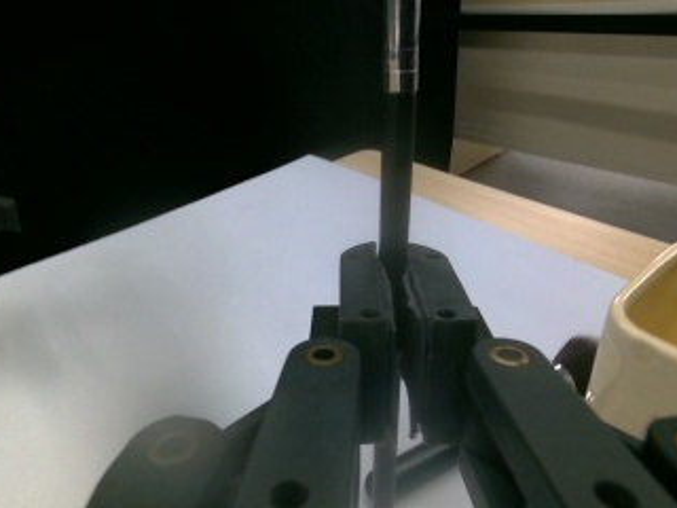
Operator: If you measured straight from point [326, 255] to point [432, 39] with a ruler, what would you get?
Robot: Roughly 986 millimeters.
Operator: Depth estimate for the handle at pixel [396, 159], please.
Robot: Roughly 91 millimeters.
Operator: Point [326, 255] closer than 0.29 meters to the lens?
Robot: No.
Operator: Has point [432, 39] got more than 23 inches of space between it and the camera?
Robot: Yes.
